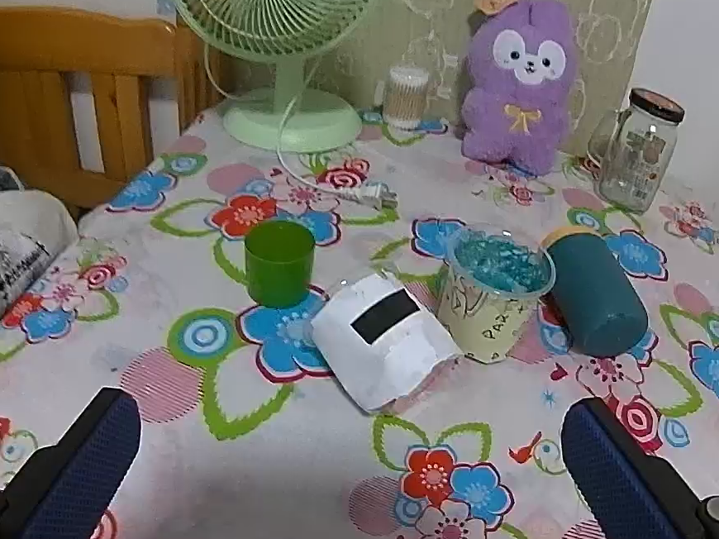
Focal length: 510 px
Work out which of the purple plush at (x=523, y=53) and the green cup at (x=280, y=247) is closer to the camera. green cup
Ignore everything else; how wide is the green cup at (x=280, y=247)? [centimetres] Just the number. 4.8
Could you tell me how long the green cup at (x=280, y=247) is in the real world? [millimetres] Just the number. 68
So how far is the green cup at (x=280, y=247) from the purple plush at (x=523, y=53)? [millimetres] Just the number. 388
